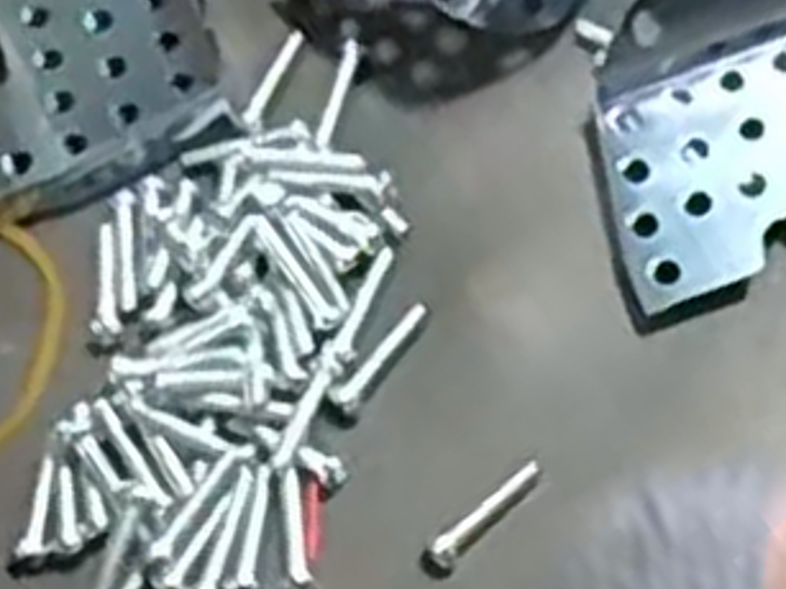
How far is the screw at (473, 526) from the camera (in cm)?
30.5
